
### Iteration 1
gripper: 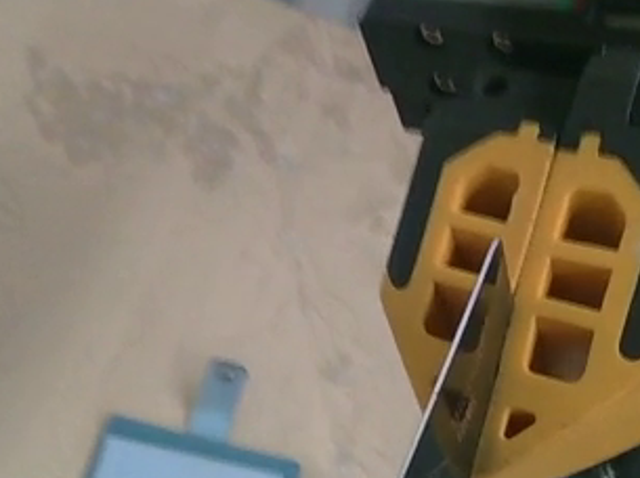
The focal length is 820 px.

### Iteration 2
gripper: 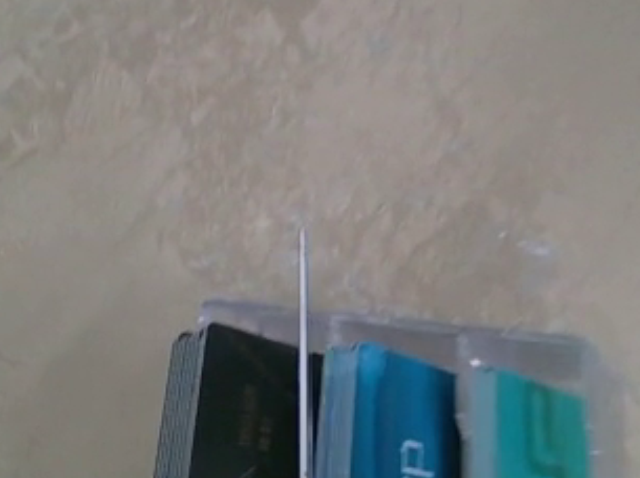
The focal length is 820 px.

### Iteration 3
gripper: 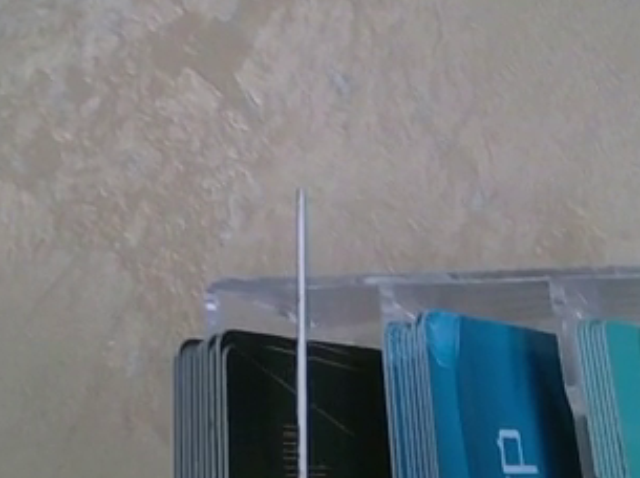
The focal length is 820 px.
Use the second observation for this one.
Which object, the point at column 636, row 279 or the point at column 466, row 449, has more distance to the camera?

point at column 636, row 279

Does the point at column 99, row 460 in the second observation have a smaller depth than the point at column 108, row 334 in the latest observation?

nope

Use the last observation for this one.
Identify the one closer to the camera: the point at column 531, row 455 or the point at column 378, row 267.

point at column 531, row 455

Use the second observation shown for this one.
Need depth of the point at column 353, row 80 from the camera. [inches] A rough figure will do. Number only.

12

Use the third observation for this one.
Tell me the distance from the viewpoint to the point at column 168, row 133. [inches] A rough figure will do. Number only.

9

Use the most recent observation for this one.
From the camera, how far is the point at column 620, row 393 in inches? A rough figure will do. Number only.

6

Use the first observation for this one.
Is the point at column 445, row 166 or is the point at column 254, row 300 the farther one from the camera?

point at column 254, row 300

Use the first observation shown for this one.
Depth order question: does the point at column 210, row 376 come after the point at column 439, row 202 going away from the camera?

yep

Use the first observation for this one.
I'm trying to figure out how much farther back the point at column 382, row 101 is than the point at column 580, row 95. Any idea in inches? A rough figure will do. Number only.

19

